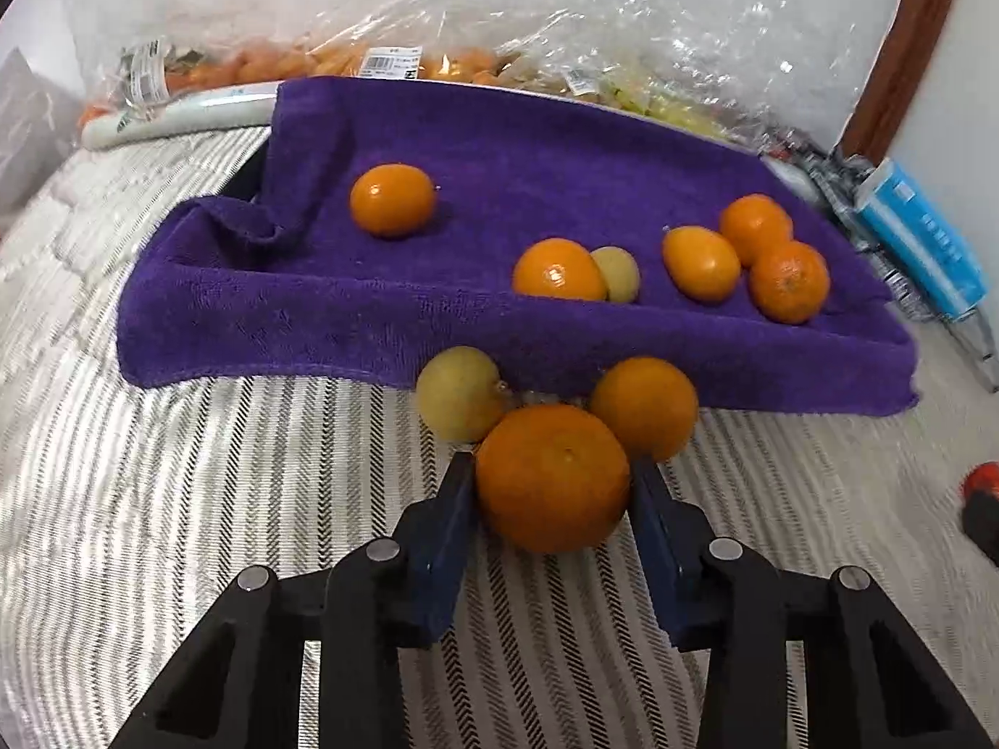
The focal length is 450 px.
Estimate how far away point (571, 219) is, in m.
0.224
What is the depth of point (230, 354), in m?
0.119
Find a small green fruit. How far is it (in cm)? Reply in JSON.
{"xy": [619, 275], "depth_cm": 17.1}
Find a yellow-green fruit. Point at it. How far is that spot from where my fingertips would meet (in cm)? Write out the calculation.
Where the fingertips would meet: pixel (551, 467), depth: about 13.1 cm
Yellow-green fruit: pixel (461, 392), depth: about 12.1 cm
Forward = object depth - fingertip depth = 12.1 - 13.1 = -1.0 cm
Right of the fingertips: about -2.5 cm
Down from the fingertips: about -2.3 cm
Straight-line distance = sqrt(forward^2 + right^2 + down^2) = sqrt((-1.0)^2 + (-2.5)^2 + (-2.3)^2) = 3.5 cm
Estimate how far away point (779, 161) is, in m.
0.350
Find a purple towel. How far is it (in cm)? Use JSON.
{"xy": [488, 175], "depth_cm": 23.5}
